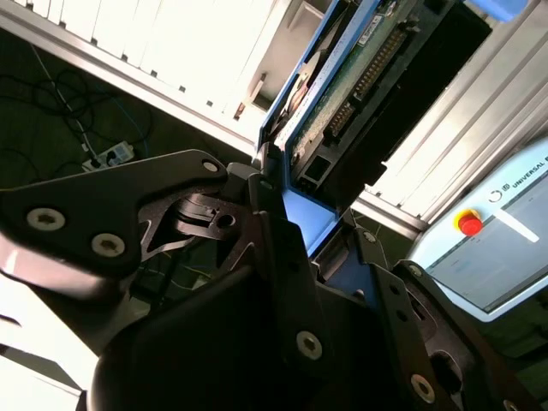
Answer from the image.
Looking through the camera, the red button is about 47.0 cm away.
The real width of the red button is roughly 3.0 cm.
